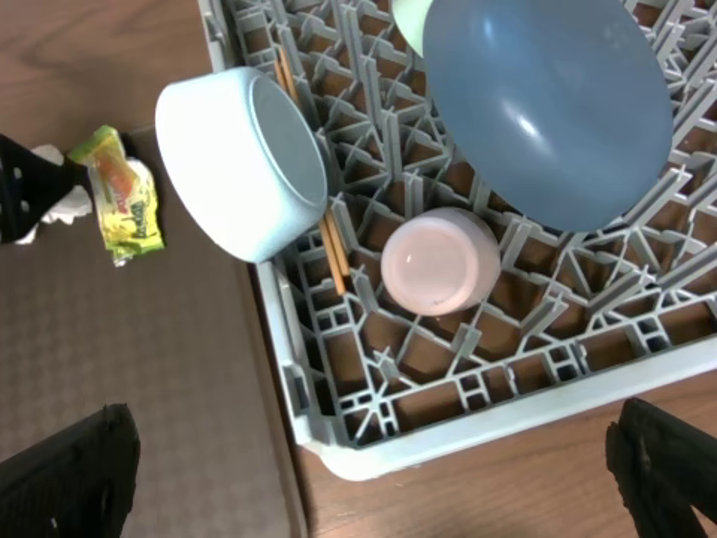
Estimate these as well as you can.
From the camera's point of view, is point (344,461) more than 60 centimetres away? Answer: no
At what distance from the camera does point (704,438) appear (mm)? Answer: 73 millimetres
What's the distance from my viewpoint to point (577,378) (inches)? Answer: 12.9 inches
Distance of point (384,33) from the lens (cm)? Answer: 45.1 centimetres
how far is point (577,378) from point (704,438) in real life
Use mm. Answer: 276 millimetres
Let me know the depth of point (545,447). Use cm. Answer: 33.6 centimetres
